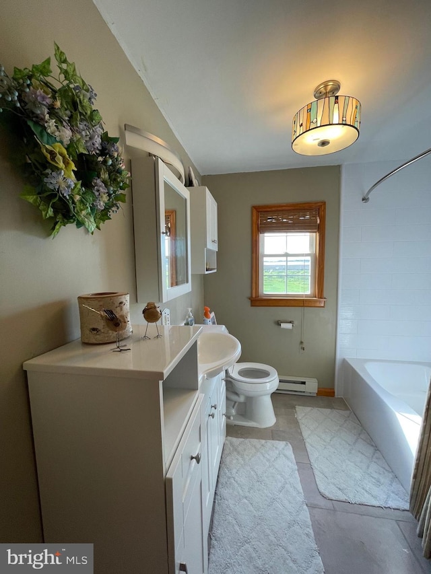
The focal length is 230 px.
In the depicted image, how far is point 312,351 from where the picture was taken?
2426 millimetres

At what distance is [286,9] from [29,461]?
1.73 metres

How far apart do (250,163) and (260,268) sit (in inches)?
41.6

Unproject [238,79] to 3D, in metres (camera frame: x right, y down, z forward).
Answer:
(0.12, -1.09, 1.19)

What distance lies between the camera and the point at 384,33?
3.16 ft

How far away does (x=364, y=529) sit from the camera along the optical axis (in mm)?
1178

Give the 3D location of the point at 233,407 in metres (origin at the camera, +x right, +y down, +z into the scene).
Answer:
(0.16, 1.10, 2.08)

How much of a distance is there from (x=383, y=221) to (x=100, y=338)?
2649 mm

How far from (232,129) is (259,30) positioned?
0.70 metres

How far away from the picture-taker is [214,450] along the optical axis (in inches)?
50.1

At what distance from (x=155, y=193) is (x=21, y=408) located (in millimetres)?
885

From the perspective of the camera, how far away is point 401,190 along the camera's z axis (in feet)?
7.17

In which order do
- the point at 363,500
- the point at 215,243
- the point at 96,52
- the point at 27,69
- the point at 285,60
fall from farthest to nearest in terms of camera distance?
the point at 215,243 > the point at 363,500 > the point at 285,60 > the point at 96,52 > the point at 27,69

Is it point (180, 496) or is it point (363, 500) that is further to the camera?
point (363, 500)

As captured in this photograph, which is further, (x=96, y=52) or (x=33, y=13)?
(x=96, y=52)

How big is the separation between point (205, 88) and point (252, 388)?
2043 mm

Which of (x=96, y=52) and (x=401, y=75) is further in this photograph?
(x=401, y=75)

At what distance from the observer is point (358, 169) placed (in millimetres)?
2229

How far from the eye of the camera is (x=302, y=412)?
214cm

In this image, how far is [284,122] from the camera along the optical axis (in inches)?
61.7

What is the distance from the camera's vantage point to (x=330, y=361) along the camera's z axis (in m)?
2.41

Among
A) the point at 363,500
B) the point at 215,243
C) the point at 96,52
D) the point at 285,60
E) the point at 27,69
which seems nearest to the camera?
the point at 27,69

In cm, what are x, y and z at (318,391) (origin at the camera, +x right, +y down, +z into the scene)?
(109, 112, 242)
